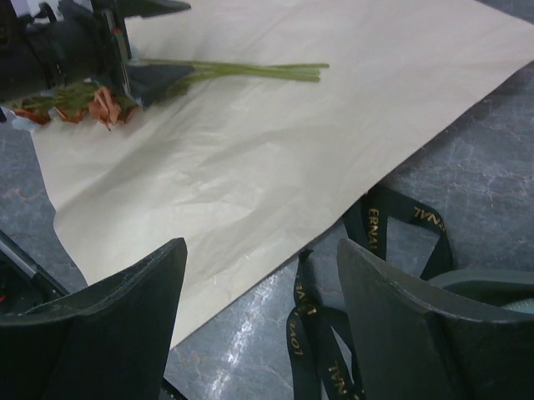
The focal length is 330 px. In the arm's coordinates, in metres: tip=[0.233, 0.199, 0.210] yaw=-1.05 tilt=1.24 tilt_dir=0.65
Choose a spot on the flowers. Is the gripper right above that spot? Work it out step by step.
Flowers: pixel (242, 70)
Where the gripper would land: (329, 286)
Error right in the image ~ -0.093 m
Error up in the image ~ 0.284 m
Image right, in the arm's axes = (cos(yaw), sin(yaw)) = (cos(-1.05), sin(-1.05)) = (0.498, -0.867)
Image up, in the arm's axes = (-sin(yaw), cos(yaw)) = (0.867, 0.498)
Move = error right * image right + error up * image up = -0.093 * (0.498, -0.867) + 0.284 * (0.867, 0.498) = (0.200, 0.222) m
New position = tip + move = (0.233, 0.199) + (0.200, 0.222) = (0.433, 0.421) m
Length of the move = sqrt(0.200**2 + 0.222**2) = 0.299 m
Lined up (within 0.02 m)? 0.299 >= 0.02, so no
